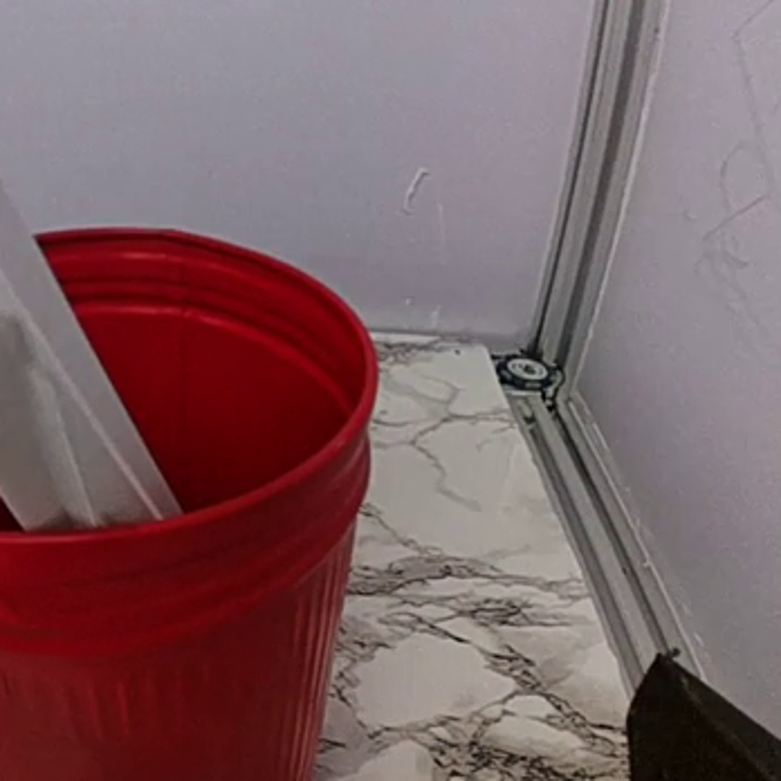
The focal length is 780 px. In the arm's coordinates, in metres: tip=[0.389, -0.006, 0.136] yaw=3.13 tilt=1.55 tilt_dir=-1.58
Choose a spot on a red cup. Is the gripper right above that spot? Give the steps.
Red cup: pixel (135, 667)
Going straight down, the gripper lands: below the image
Offset right in the image ≈ -0.023 m
Offset up in the image ≈ 0.011 m
Image right, in the arm's axes = (cos(yaw), sin(yaw)) = (cos(3.13), sin(3.13)) = (-1.000, 0.012)
Image up, in the arm's axes = (-sin(yaw), cos(yaw)) = (-0.012, -1.000)
Move = offset right · image right + offset up · image up = -0.023 · (-1.000, 0.012) + 0.011 · (-0.012, -1.000) = (0.023, -0.011) m
Target = tip + move = (0.389, -0.006) + (0.023, -0.011) = (0.412, -0.017) m
Distance to move = √(0.023² + (-0.011)²) = 0.025 m
Lined up (within 0.02 m)? 0.025 ≥ 0.02, so no
